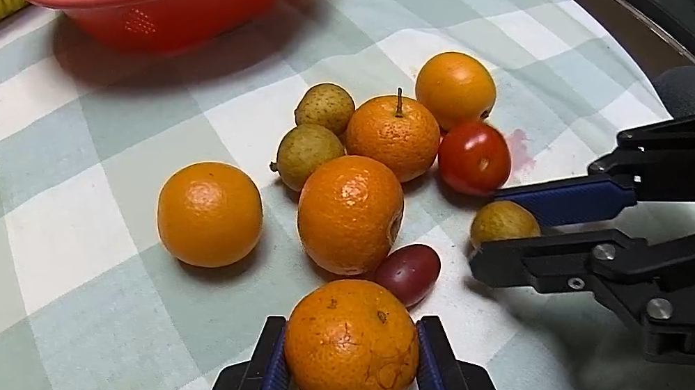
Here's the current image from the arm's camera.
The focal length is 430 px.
1. Please say which way the red tomato @ (475,159) must be moved horizontally for it to be centred in this photo.
Left.
2. Does the red tomato @ (475,159) have a width larger than 1 centimeter? Return a boolean.
True
